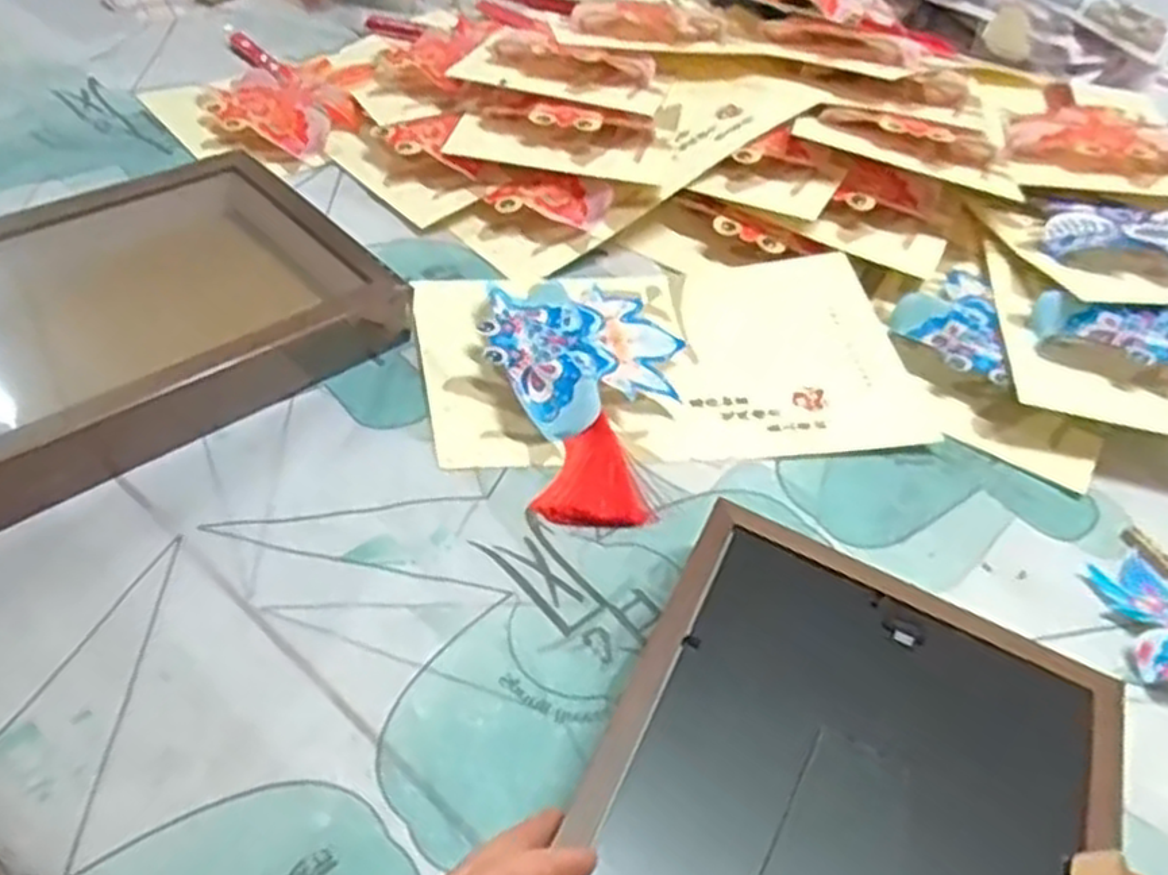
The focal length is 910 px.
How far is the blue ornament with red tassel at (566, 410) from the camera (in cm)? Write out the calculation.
Endpoints: (557, 282), (557, 524)
True size ≈ 14.9 cm
Apparent size = 524 - 282 = 242 px
Distance from the camera = focal length × true size / apparent size = 910 × 14.9 / 242 = 56.0 cm
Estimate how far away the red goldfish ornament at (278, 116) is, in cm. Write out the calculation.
Endpoints: (204, 107), (372, 81)
True size ≈ 14.6 cm
Apparent size = √((372 - 204)² + (107 - 81)²) = 170 px
Distance from the camera = focal length × true size / apparent size = 910 × 14.6 / 170 = 78.2 cm
